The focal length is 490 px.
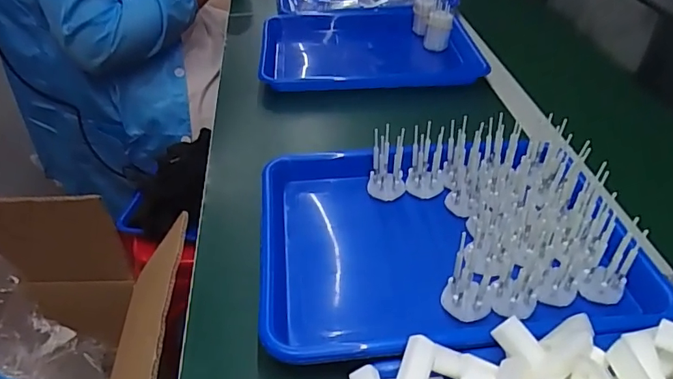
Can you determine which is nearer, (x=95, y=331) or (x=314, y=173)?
(x=314, y=173)

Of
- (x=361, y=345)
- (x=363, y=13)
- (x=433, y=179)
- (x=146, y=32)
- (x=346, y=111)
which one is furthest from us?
(x=146, y=32)

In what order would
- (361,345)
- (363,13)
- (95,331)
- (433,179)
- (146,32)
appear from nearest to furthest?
(361,345) < (433,179) < (95,331) < (363,13) < (146,32)

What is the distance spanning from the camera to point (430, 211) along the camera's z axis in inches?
20.07

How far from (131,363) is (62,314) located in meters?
0.147

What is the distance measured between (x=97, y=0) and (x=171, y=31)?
164 millimetres

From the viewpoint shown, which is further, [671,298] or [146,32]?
[146,32]

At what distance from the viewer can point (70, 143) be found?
44.25 inches

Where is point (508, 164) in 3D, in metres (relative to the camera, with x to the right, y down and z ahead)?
(0.178, -0.026, 0.512)

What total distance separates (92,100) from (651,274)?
1.004 meters

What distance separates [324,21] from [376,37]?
95 millimetres

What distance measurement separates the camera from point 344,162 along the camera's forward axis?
1.763 ft

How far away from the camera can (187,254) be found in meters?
0.829

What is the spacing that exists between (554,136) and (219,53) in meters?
0.869

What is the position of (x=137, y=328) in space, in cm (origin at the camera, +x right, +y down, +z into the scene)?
(-28.4, 19.8, 70.1)

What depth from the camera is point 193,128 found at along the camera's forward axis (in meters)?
1.021

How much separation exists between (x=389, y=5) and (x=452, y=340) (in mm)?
675

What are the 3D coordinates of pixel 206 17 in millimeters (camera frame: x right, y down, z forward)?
(-324, -426, 1234)

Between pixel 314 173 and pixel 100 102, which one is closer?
pixel 314 173

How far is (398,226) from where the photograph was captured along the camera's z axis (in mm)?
508

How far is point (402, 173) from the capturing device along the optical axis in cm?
51.8

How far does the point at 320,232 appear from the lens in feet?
1.576

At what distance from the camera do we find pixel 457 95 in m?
0.739
